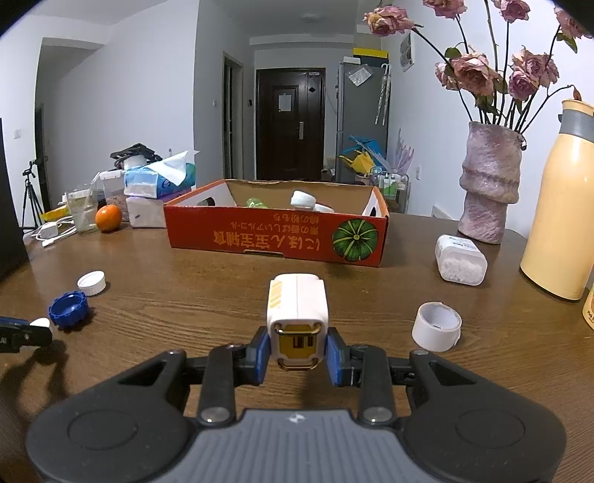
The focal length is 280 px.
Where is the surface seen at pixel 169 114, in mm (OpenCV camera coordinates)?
(-1309, -1561, 2267)

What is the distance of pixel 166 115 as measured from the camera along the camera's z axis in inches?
89.45

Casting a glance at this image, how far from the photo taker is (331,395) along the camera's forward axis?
0.180 meters

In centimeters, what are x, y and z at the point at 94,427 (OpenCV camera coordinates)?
(-4.5, 3.5, 4.1)

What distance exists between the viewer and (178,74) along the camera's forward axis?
2067 mm

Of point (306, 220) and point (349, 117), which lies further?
point (349, 117)

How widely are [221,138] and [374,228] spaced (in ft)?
10.973

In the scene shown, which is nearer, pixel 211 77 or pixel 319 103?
pixel 211 77

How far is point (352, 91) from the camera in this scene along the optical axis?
2.426m

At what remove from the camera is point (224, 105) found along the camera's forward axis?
3118mm

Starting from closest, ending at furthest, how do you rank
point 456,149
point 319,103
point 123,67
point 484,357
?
point 484,357
point 456,149
point 123,67
point 319,103

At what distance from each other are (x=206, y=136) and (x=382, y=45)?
2.459m

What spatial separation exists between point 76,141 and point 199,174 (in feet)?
6.284

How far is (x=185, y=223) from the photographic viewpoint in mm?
378

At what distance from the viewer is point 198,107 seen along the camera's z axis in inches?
93.20

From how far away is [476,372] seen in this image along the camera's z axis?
0.188 m

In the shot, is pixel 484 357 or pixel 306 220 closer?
pixel 484 357

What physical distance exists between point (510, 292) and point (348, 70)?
292.0 cm

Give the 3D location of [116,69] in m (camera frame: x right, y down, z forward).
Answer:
(-2.056, -2.249, 1.986)

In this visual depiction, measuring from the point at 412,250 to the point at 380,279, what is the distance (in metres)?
0.124

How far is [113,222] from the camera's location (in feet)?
1.578

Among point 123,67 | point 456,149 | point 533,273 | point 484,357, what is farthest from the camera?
point 123,67

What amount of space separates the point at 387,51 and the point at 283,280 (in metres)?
3.344
